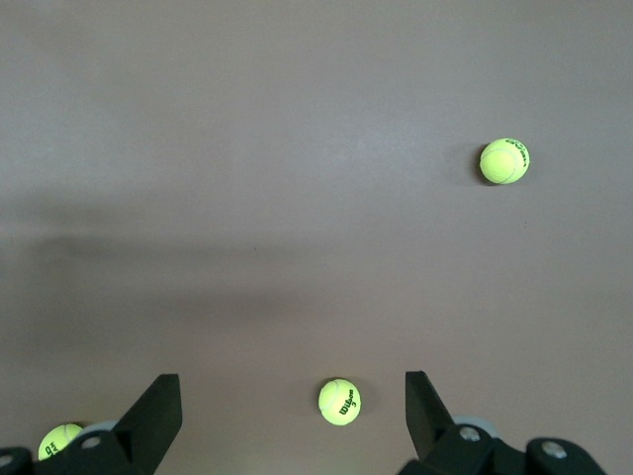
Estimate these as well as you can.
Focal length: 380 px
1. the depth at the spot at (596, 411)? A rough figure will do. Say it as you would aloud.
six hundred sixty-five millimetres
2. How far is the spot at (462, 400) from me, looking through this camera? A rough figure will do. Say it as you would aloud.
six hundred sixty millimetres
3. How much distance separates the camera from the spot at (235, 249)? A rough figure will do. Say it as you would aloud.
six hundred seventeen millimetres
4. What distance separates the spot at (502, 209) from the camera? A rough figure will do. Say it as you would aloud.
six hundred fourteen millimetres
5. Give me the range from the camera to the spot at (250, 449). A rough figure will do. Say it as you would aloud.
six hundred sixty-eight millimetres
